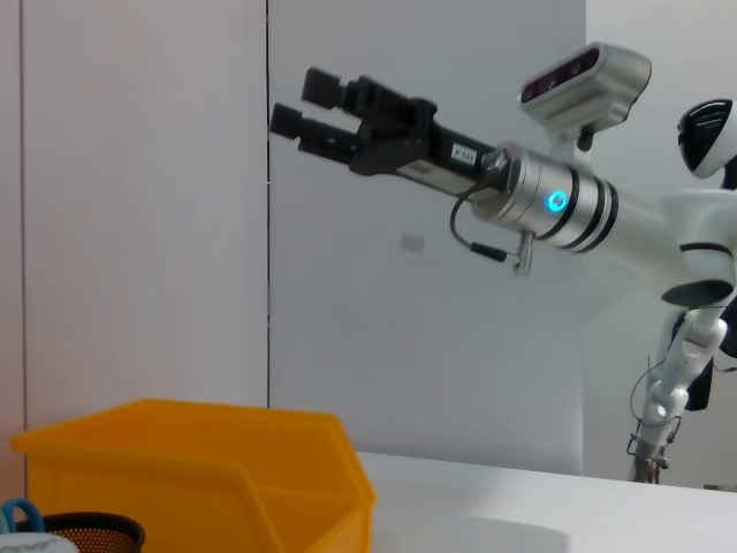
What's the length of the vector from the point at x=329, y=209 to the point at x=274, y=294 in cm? 13.7
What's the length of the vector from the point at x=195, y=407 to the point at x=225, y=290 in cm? 27.2
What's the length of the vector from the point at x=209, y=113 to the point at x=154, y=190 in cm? 13.8
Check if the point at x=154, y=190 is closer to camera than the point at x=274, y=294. yep
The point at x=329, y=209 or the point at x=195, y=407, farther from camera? point at x=329, y=209
